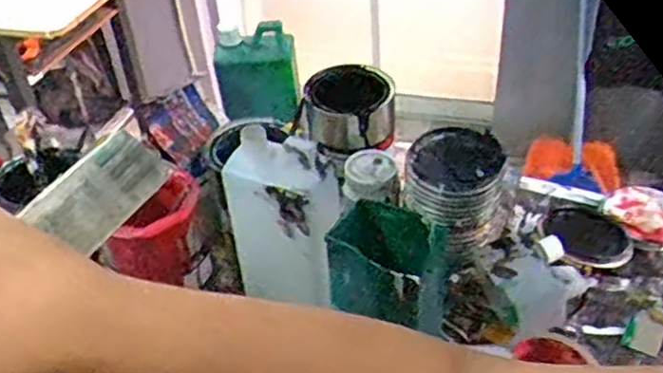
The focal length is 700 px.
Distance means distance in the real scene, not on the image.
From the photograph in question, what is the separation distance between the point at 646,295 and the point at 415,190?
291 mm

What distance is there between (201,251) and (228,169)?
141mm

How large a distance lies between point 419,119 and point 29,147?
1.959 m

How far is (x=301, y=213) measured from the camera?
0.637 metres

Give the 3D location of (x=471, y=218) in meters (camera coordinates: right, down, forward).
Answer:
(0.152, 0.035, 0.752)

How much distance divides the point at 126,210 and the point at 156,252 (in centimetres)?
37.7

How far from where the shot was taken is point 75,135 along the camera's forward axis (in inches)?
80.21

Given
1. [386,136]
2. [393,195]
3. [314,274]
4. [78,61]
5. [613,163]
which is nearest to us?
[314,274]

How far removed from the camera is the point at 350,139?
0.856m

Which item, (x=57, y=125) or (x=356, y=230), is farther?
(x=57, y=125)

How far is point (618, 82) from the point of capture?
227.1 centimetres

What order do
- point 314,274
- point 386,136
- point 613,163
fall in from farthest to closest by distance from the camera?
1. point 613,163
2. point 386,136
3. point 314,274

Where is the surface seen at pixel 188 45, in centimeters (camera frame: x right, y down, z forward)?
(-49.5, -49.0, 243.0)

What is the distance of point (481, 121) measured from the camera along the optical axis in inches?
98.85

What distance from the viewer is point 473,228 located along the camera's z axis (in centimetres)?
75.7

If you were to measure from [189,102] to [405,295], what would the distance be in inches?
13.64

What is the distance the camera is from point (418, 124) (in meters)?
2.624

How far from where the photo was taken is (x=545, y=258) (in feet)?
2.392

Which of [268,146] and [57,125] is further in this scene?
[57,125]

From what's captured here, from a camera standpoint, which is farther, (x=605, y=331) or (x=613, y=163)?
(x=613, y=163)

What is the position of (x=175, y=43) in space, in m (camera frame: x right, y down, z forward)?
(-0.540, -0.495, 2.427)

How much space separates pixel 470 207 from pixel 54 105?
152.8 cm

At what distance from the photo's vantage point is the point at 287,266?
0.710 metres
